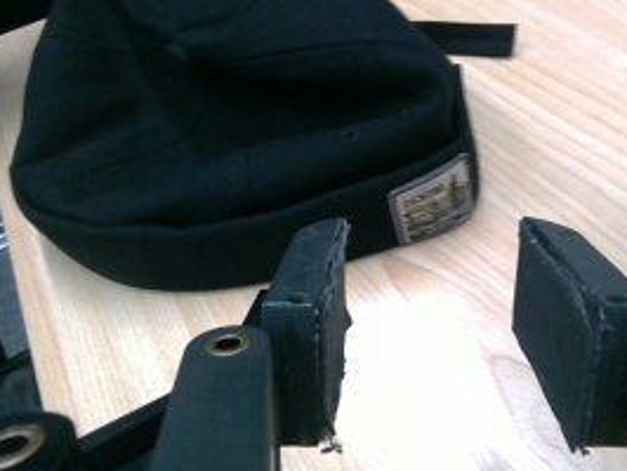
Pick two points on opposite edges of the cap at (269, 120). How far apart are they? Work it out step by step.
True size ≈ 17.2 cm
Opposite edges: (22, 120), (467, 120)
Size in the image = 467 - 22 = 445 px
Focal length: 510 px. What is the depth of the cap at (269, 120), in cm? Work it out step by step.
Distance from the camera = focal length × true size / size in the image = 510 × 17.2 / 445 = 19.7 cm
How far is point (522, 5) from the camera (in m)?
0.31
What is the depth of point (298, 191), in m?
0.17
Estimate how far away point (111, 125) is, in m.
0.20
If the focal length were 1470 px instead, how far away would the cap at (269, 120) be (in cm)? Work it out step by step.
Distance from the camera = focal length × true size / size in the image = 1470 × 17.2 / 445 = 56.8 cm
